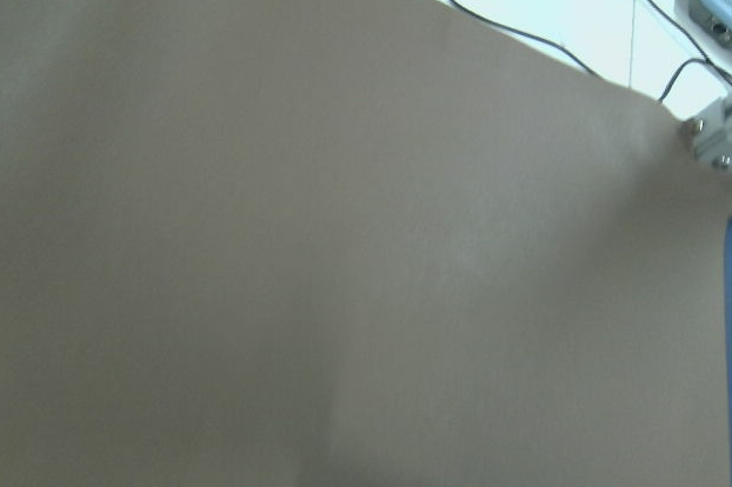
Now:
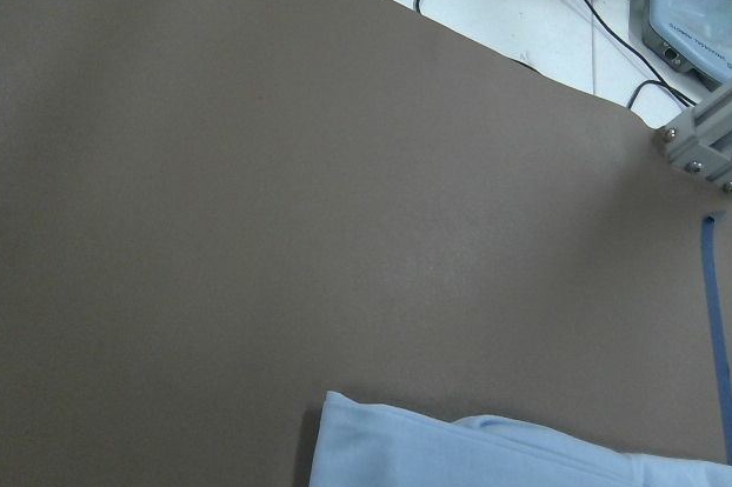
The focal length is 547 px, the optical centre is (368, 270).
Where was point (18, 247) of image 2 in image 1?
out of view
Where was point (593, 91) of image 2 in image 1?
[628, 73]
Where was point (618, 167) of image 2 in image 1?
[637, 163]
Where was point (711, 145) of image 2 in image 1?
out of view
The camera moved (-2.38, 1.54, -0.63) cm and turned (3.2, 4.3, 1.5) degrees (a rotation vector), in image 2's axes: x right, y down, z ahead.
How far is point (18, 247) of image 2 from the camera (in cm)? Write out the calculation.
Same point in image 1: out of view, so can't triangulate
Estimated depth ≈ 19.3 cm
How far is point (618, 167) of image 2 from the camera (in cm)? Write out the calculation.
Same point in image 1: (637, 163)
Lens distortion: small
Without the rotation = (637, 163) rotated by (-3.2, -4.3, -1.5) degrees = (583, 191)
Shift in x = 583 - 618 = -35 px
Pixels from centre = 583 - 368 = 215 px
Depth = (focal length × move right - pixels from centre × move ahead) / shift = (547 × (-2.38) - 215 × (-0.63)) / (-35) = (-1301.86 - (-135.45)) / (-35) = -1166.41 / (-35) = 33.3 cm
